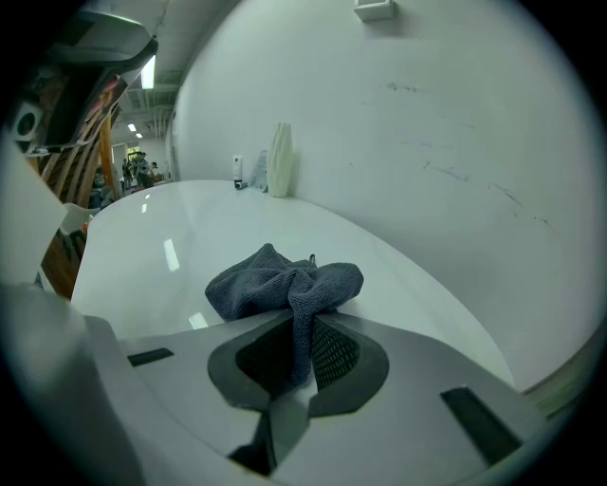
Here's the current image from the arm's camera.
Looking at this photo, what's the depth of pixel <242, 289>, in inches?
4 inches
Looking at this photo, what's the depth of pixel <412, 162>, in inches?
9 inches
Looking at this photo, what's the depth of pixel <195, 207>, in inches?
12 inches
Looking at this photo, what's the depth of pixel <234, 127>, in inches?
21 inches
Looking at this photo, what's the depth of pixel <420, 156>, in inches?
8 inches
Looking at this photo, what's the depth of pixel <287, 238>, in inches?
9 inches
